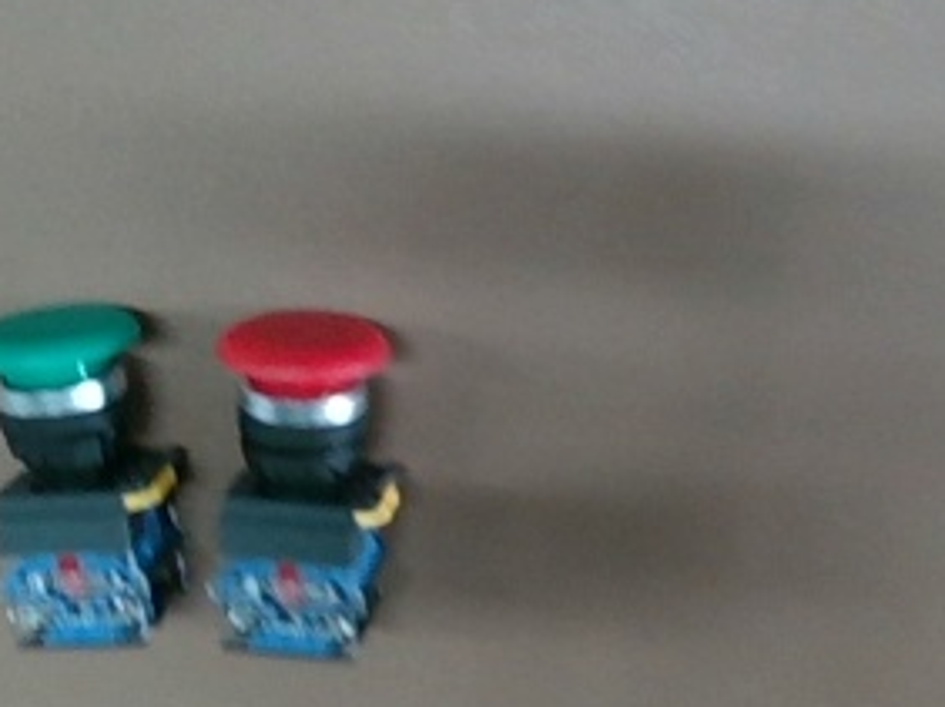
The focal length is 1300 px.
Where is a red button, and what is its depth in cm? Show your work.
Position in the image: (286, 353)
Edge pixels: (219, 355), (390, 355)
Size in pixels = 390 − 219 = 171 px
Actual size ≈ 3.7 cm
Depth = focal length × actual size / size in pixels = 1300 × 3.7 / 171 = 28.1 cm
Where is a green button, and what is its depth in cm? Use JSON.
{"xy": [55, 346], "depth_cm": 28.7}
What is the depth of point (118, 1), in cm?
29.7
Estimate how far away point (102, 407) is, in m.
0.30
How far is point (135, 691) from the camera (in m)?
0.34
